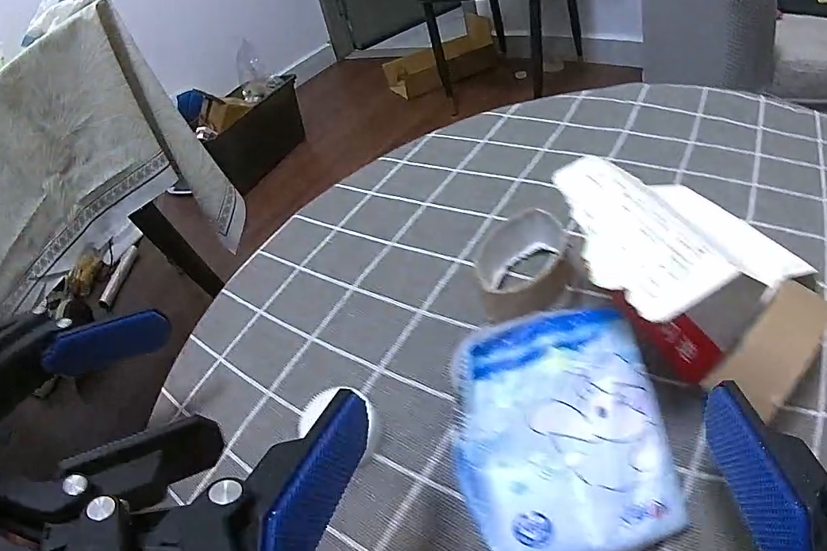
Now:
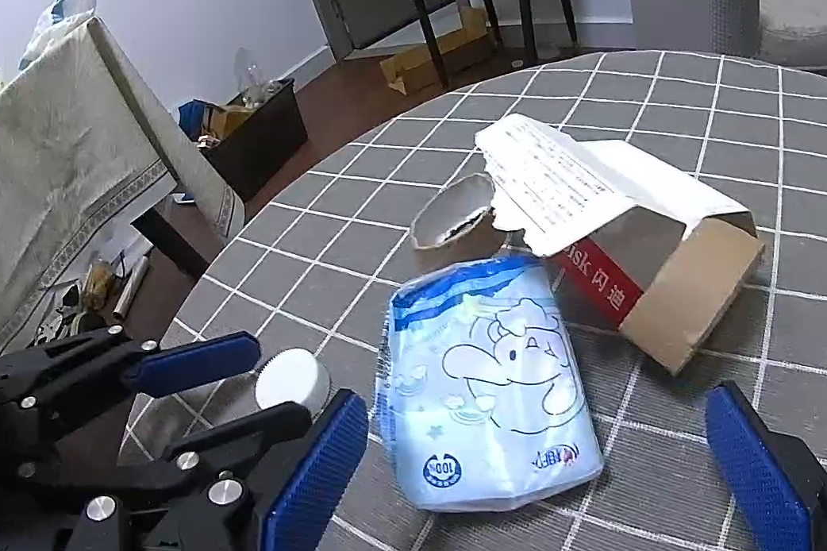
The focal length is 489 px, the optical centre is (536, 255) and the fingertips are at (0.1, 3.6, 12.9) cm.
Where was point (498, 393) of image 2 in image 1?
[587, 449]
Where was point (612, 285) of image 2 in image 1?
[683, 337]
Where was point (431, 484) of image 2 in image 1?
[521, 543]
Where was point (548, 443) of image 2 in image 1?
[637, 499]
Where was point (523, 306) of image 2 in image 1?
[611, 362]
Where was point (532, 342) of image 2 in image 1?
[621, 399]
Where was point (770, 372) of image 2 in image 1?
out of view
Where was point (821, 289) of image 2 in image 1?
out of view
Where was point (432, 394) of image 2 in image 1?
[517, 449]
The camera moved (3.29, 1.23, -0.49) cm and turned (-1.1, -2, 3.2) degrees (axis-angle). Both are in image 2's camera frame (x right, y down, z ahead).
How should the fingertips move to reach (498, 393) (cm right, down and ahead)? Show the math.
In image 1: (587, 449)
Lens distortion: small
Corrected for the turn = (587, 449) rotated by (1.1, 2, -3.2) degrees = (614, 435)
Shift in x = 614 - 498 = 116 px
Pixels from centre = 614 - 536 = 78 px
Depth = (focal length · move right - pixels from centre · move ahead) / shift = (489 · 3.29 - 78 · (-0.49)) / 116 = (1608.81 - (-38.22)) / 116 = 1647.03 / 116 = 14.2 cm
Right of the camera = (x - centre x) · depth / focal length = (498 - 536) · 14.2 / 489 = -1.1 cm
Down from the camera = (y - centre y) · depth / focal length = (393 - 255) · 14.2 / 489 = 4.0 cm
From the fingertips = (right, down, depth) - fingertips = (-1.1, 4.0, 14.2) - (0.1, 3.6, 12.9) = (-1.2, 0.4, 1.3) cm
Between the fingers? maybe
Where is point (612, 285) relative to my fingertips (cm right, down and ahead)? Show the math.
In image 1: (683, 337)
Lens distortion: small
Corrected for the turn = (683, 337) rotated by (1.1, 2, -3.2) degrees = (706, 319)
Shift in x = 706 - 612 = 94 px
Pixels from centre = 706 - 536 = 170 px
Depth = (focal length · move right - pixels from centre · move ahead) / shift = (489 · 3.29 - 170 · (-0.49)) / 94 = (1608.81 - (-83.3)) / 94 = 1692.11 / 94 = 18.0 cm
Right of the camera = (x - centre x) · depth / focal length = (612 - 536) · 18.0 / 489 = 2.8 cm
Down from the camera = (y - centre y) · depth / focal length = (285 - 255) · 18.0 / 489 = 1.1 cm
From the fingertips = (right, down, depth) - fingertips = (2.8, 1.1, 18.0) - (0.1, 3.6, 12.9) = (2.7, -2.5, 5.1) cm
Between the fingers? no
